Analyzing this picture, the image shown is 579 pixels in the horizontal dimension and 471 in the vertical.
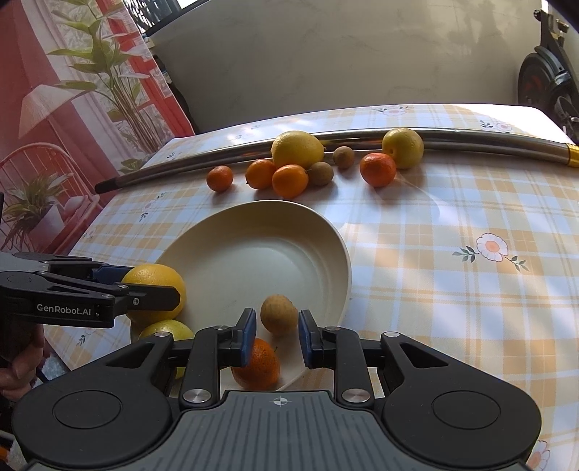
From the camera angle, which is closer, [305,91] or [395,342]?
[395,342]

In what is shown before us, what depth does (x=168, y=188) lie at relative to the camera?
446mm

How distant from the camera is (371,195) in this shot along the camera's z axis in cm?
26.3

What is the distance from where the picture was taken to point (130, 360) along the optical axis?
0.073 metres

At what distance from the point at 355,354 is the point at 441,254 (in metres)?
0.160

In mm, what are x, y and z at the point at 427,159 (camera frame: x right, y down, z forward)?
(177, -111, 270)

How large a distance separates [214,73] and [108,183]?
121.2cm

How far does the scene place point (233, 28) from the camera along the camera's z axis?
3.595ft

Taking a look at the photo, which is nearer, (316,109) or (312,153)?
(312,153)

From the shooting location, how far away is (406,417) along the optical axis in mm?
46

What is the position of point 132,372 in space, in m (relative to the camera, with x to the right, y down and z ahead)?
(-0.039, 0.032, 0.061)

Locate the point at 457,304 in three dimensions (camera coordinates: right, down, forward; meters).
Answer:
(0.129, 0.036, 0.161)

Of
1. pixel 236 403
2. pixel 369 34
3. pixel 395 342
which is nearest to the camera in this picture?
pixel 236 403

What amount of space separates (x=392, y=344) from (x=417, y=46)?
143.6cm

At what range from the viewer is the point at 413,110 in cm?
36.8

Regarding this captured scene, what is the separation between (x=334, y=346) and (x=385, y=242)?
152 millimetres

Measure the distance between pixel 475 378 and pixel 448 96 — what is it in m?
1.504

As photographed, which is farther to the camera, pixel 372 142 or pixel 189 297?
pixel 372 142

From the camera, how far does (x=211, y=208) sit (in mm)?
348

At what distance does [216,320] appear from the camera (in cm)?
22.3

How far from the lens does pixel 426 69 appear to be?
3.121 ft

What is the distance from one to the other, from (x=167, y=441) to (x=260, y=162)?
313 millimetres

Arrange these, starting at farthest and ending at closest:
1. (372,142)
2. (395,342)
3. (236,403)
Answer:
(372,142)
(395,342)
(236,403)
